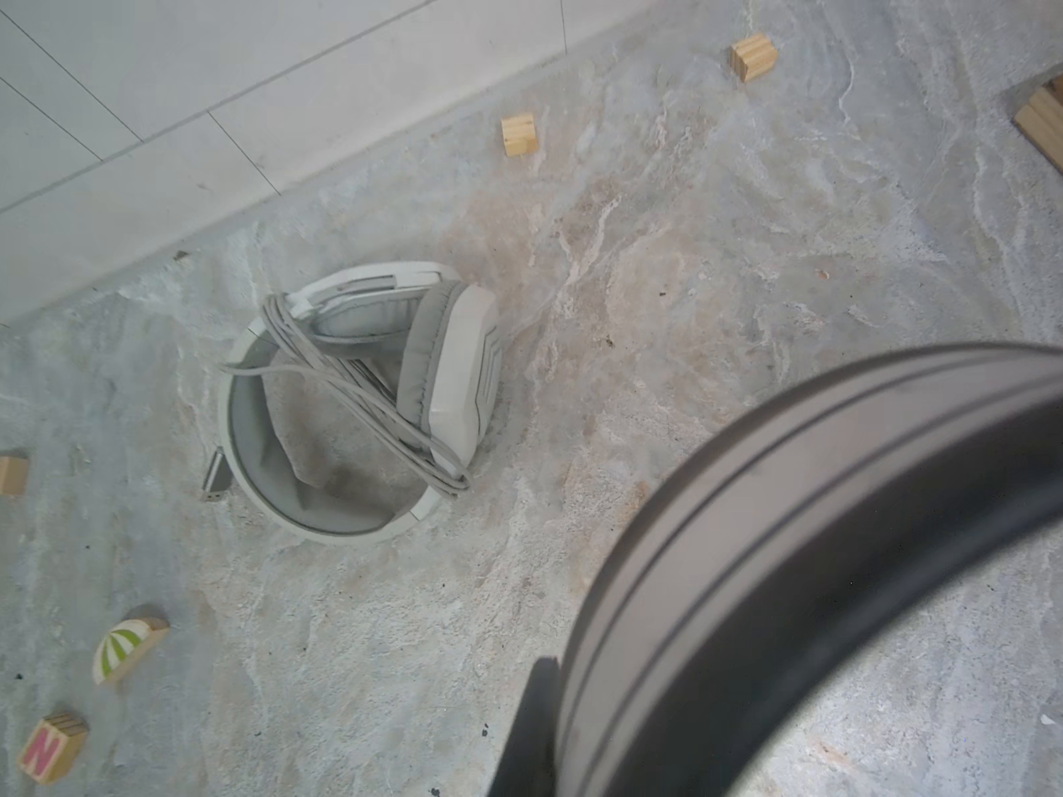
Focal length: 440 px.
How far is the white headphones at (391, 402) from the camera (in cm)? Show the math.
True size ≈ 18.6 cm
Endpoints: (219, 402), (493, 402)
Size in the image = 493 - 219 = 274 px
Depth = focal length · true size / size in the image = 440 · 18.6 / 274 = 29.9 cm
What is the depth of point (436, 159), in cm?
43.3
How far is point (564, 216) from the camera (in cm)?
39.9
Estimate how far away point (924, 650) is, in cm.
28.4
